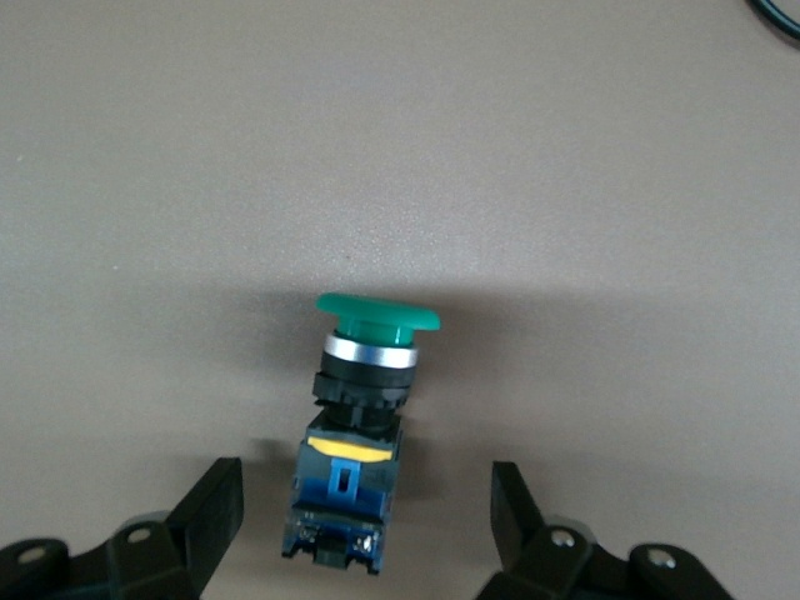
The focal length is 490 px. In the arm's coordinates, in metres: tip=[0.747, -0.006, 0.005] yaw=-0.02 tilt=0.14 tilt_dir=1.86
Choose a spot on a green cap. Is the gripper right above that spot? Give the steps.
Green cap: at (373, 321)
Going straight down, the gripper lands at: (371, 478)
Error right in the picture ≈ 0.004 m
Error up in the picture ≈ 0.053 m
Picture right, in the arm's axes = (cos(yaw), sin(yaw)) = (cos(-0.02), sin(-0.02)) = (1.000, -0.020)
Picture up, in the arm's axes = (-sin(yaw), cos(yaw)) = (0.020, 1.000)
Move = error right * picture right + error up * picture up = 0.004 * (1.000, -0.020) + 0.053 * (0.020, 1.000) = (0.005, 0.053) m
Target = tip + move = (0.747, -0.006) + (0.005, 0.053) = (0.752, 0.047) m
Length of the move = sqrt(0.005^2 + 0.053^2) = 0.053 m
Lined up (within 0.02 m)? 0.053 >= 0.02, so no
